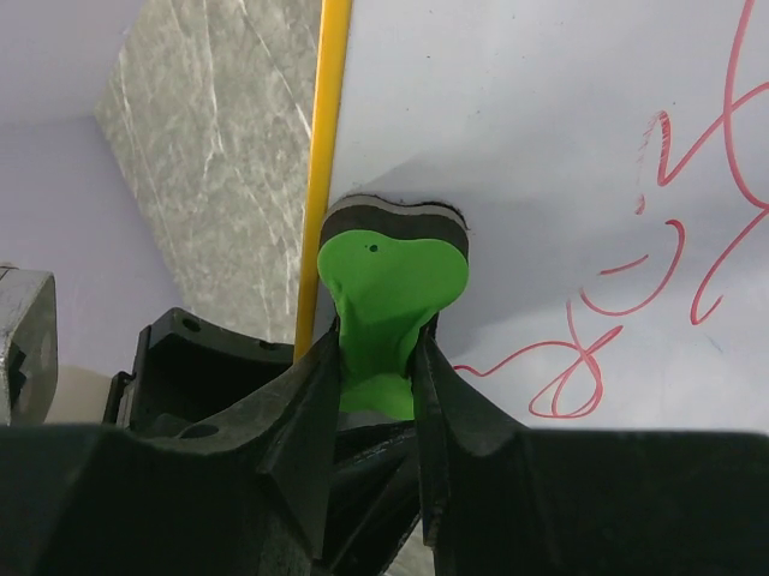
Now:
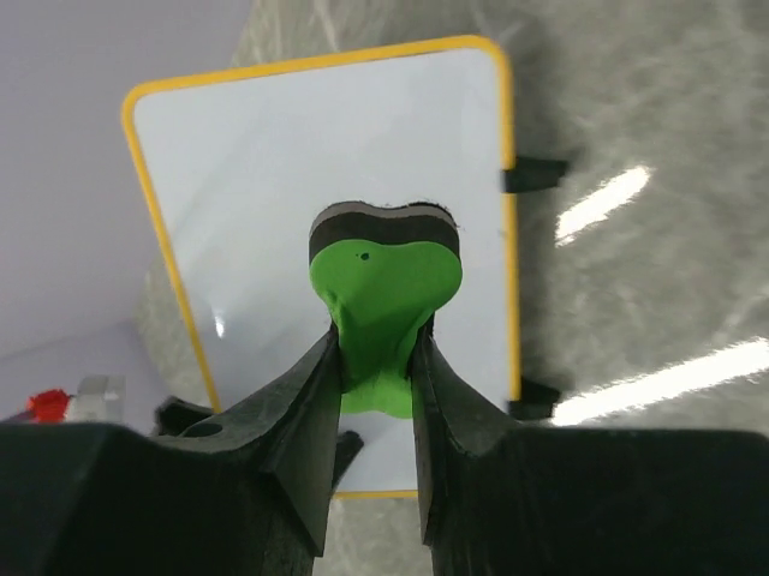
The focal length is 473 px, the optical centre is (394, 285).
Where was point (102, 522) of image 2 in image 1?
on the gripper
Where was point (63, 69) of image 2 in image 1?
out of view
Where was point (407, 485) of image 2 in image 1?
hidden
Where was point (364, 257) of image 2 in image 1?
moved
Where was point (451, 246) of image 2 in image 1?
moved
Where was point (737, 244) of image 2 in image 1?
out of view
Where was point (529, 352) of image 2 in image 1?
out of view
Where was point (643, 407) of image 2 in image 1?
out of view
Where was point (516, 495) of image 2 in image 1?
on the gripper
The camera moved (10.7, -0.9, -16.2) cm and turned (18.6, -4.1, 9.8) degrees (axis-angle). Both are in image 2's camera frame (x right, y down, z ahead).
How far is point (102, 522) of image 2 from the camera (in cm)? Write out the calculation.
Match in image 1: it moves with the camera, so can't triangulate
Depth ≈ 3.3 cm
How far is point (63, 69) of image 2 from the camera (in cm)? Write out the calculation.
Match in image 1: out of view, so can't triangulate
Depth ≈ 36.3 cm
